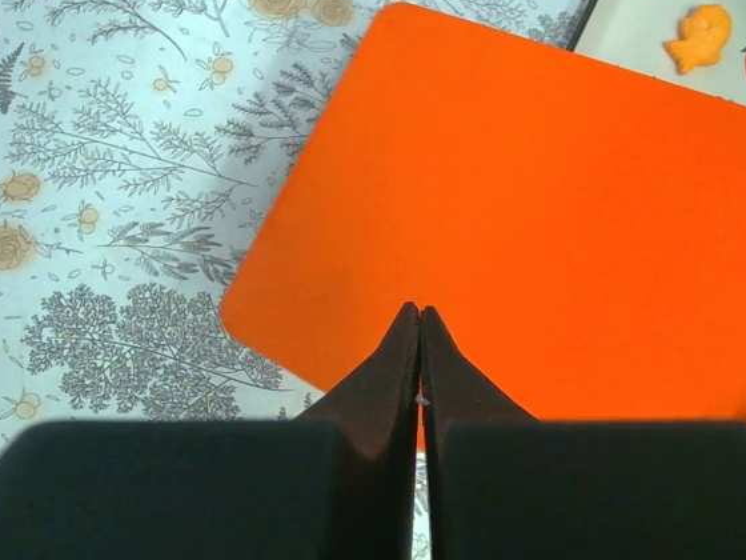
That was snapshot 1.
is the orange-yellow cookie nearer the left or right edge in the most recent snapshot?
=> right
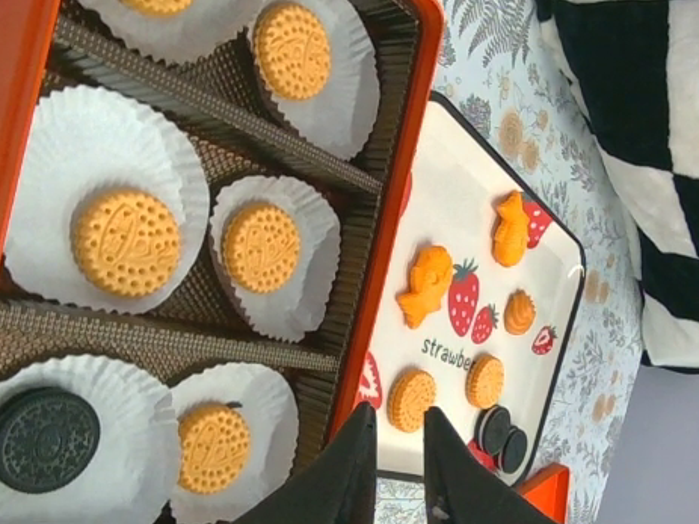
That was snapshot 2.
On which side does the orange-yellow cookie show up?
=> left
